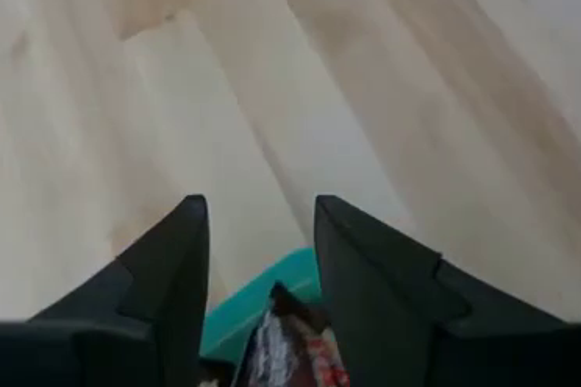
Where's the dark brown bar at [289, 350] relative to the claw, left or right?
right

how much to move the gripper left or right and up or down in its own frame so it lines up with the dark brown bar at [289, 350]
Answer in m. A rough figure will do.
right by 0.02 meters, down by 0.09 meters

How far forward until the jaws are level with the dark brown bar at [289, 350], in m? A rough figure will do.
0.05 meters

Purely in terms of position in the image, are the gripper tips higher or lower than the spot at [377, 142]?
lower

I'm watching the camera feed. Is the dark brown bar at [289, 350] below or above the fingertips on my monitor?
below

